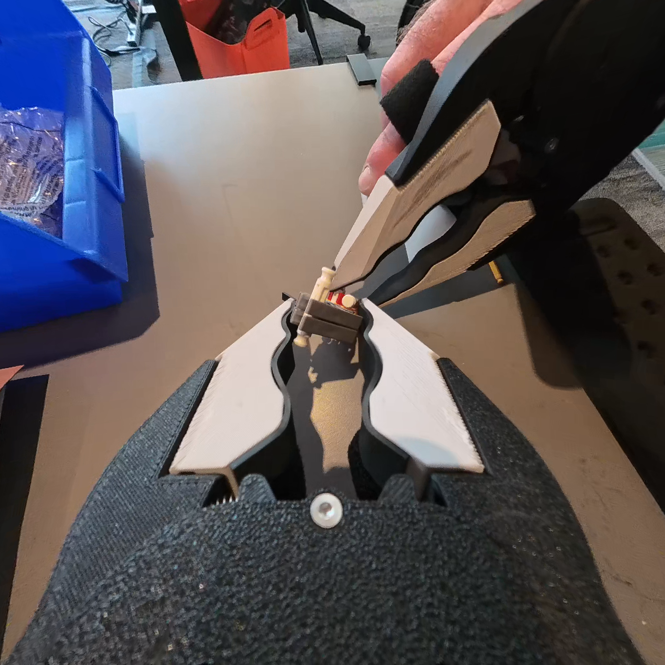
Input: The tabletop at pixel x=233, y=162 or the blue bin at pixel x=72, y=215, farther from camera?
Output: the tabletop
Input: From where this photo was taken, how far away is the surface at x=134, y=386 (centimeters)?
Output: around 16.2 cm
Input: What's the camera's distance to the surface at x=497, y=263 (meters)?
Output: around 0.201 m
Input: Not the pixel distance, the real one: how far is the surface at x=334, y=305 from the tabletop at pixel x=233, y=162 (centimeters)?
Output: around 18.8 cm
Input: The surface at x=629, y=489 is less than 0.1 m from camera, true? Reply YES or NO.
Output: NO
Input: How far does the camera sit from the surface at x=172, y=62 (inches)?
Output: around 56.9 in
